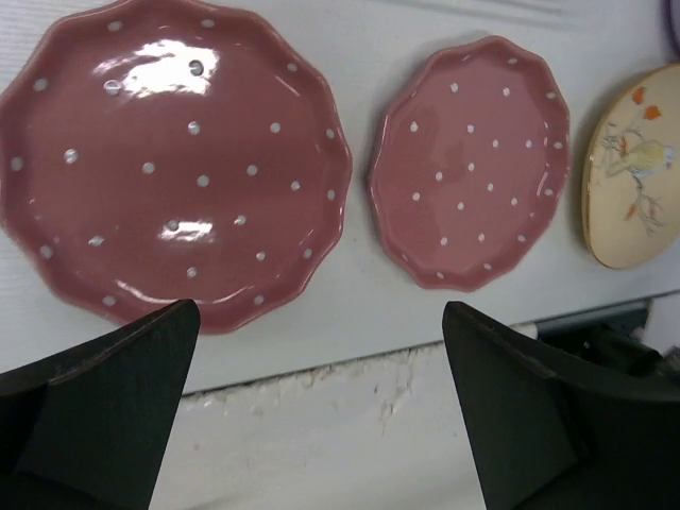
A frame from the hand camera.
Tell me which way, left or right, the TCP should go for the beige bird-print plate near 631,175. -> Right.
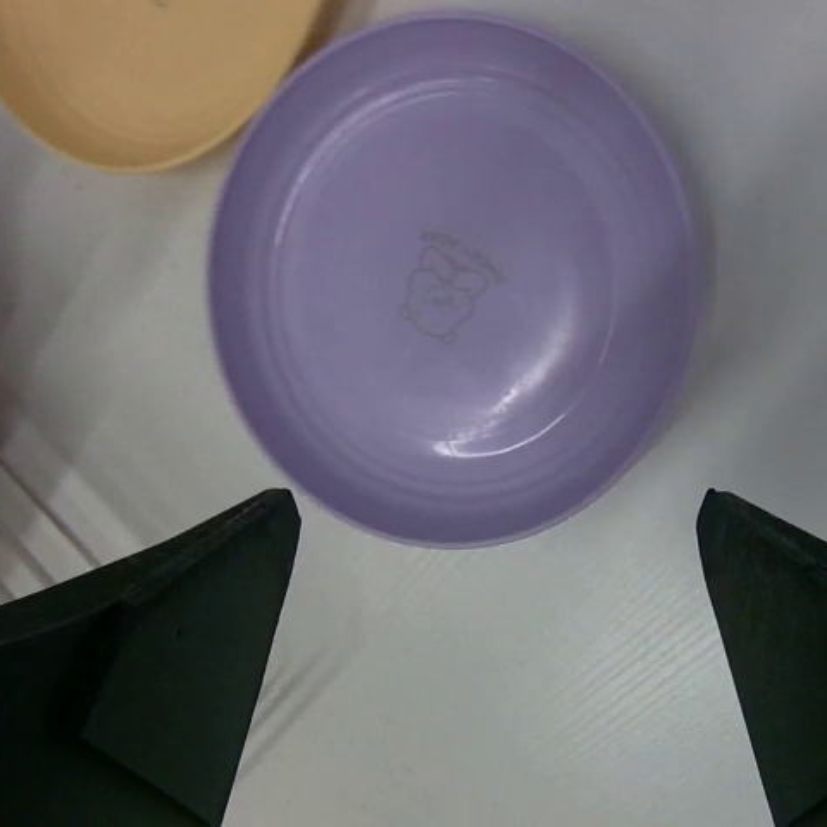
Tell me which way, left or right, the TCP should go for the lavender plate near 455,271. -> Left.
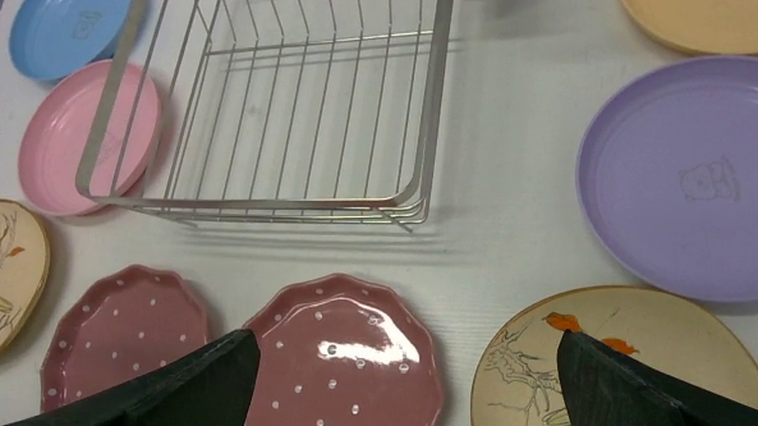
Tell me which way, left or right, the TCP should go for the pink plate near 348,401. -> Left.
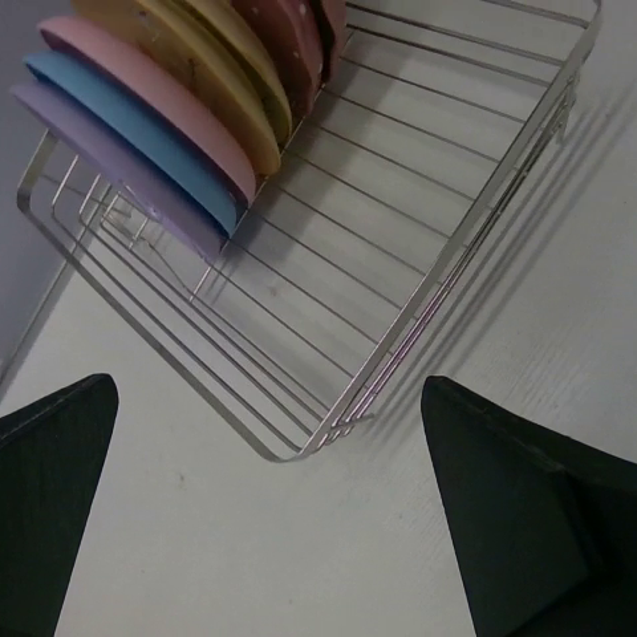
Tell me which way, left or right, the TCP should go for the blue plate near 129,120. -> Left.
